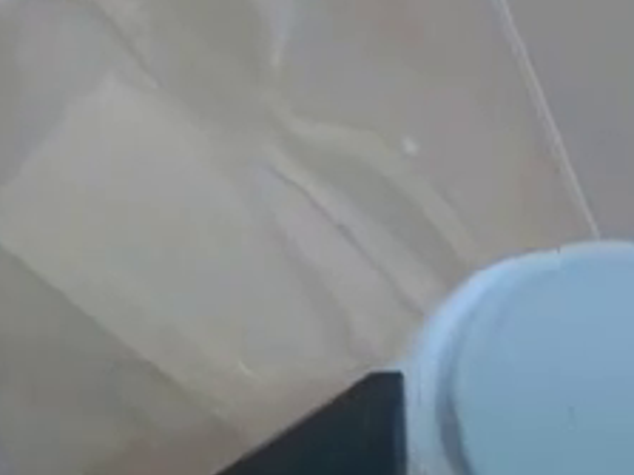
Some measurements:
[request] I'd like to know which is nearer the camera: the point at x=544, y=399 or the point at x=615, y=186. Use a full sentence.
[reply] Between the point at x=544, y=399 and the point at x=615, y=186, the one more in the foreground is the point at x=544, y=399.
[request] How far is the point at x=297, y=376 from where the picture was taken? Use a full sentence.
[reply] The photo places the point at x=297, y=376 at a depth of 17 cm.
[request] The point at x=226, y=18 closer than the point at x=552, y=368?
[reply] No.
[request] For this image, determine the depth of the point at x=100, y=18. Use a full sentence.
[reply] Measured from the camera, the point at x=100, y=18 is 19 cm away.
[request] camera to the point at x=55, y=209 distance pls
Use a full sentence.
[reply] Measured from the camera, the point at x=55, y=209 is 18 cm away.
